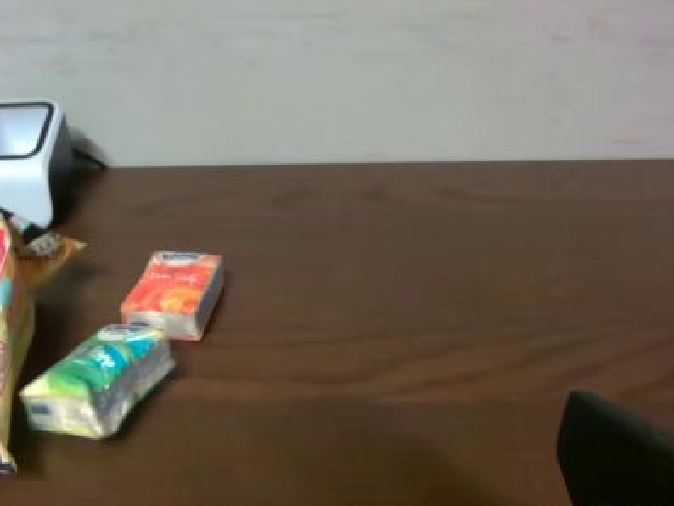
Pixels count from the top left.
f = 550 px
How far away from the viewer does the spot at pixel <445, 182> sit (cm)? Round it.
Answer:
59 cm.
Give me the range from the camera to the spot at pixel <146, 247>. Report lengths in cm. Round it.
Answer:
46 cm.
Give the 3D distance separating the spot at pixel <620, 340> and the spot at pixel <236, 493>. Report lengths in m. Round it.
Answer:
0.27 m.
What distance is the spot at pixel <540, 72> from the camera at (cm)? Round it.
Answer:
60 cm.
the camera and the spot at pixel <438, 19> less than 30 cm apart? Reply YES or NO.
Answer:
NO.
